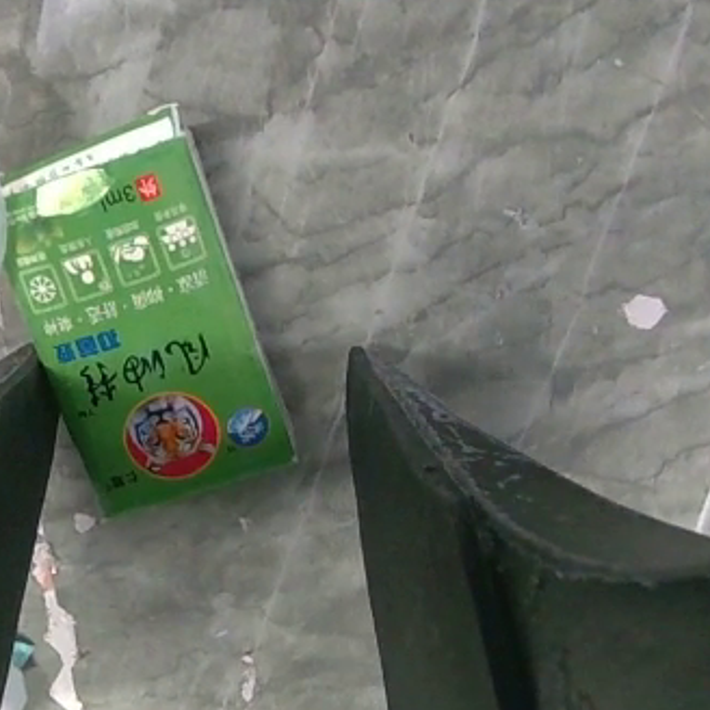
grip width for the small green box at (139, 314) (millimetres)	33
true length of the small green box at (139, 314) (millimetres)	59
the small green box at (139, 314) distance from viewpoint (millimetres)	132
